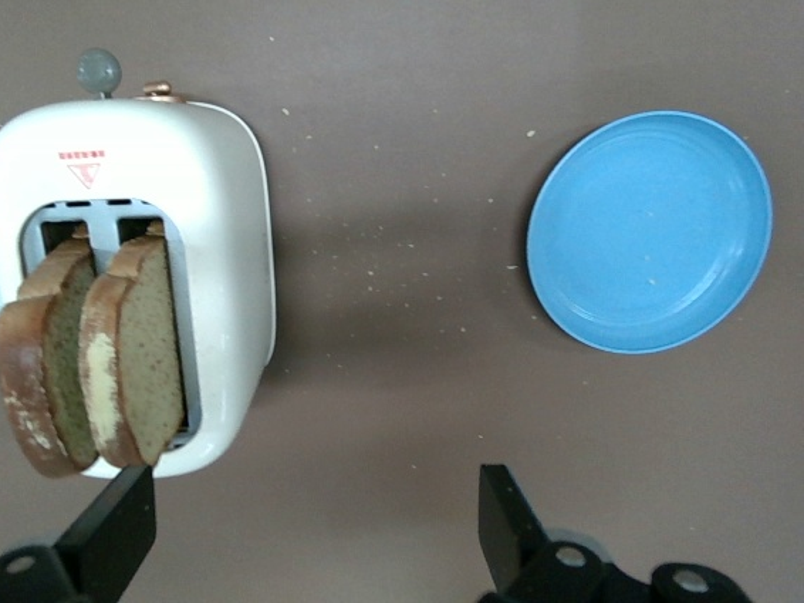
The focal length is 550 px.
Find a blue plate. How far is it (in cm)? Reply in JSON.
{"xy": [651, 225], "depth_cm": 45.6}
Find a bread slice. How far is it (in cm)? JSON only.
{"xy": [39, 324], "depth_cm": 24.2}
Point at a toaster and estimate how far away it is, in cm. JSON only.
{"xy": [111, 165], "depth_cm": 28.2}
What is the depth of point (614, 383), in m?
0.497
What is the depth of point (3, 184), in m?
0.284
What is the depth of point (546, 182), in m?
0.424
